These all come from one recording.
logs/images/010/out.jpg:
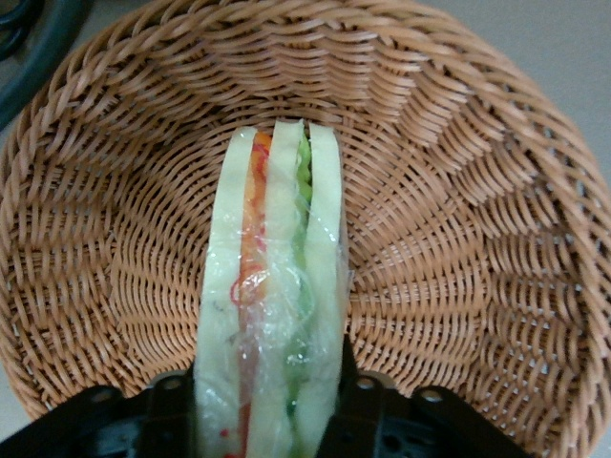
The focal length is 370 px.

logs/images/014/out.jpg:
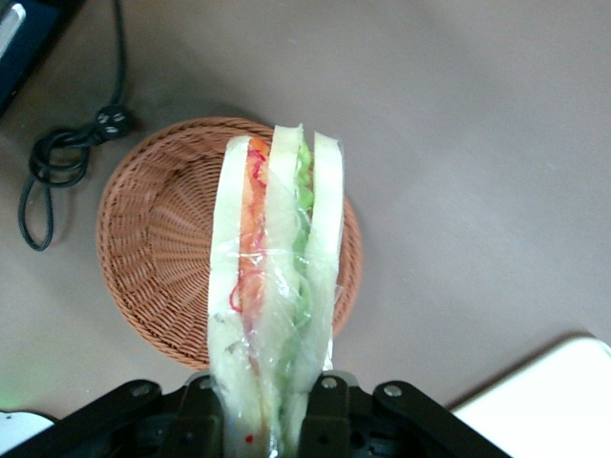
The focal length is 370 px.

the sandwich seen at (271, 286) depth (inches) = 5.0
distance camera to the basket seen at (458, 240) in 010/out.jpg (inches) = 7.2
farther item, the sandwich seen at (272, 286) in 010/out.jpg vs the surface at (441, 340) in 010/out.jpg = surface at (441, 340) in 010/out.jpg
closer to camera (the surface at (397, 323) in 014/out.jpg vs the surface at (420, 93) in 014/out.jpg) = surface at (420, 93) in 014/out.jpg
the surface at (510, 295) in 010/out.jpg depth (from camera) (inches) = 7.0
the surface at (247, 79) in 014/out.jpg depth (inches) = 15.8
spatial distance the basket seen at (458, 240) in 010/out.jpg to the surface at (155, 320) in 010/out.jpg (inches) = 7.0
